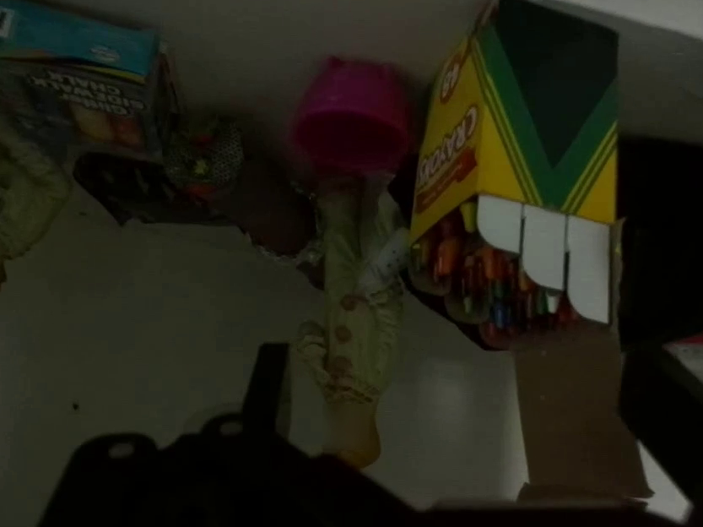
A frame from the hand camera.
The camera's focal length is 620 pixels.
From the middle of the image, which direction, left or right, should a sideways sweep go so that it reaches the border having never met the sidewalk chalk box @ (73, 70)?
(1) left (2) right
(2) right
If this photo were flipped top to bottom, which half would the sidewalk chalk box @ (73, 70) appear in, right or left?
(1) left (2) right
(1) left
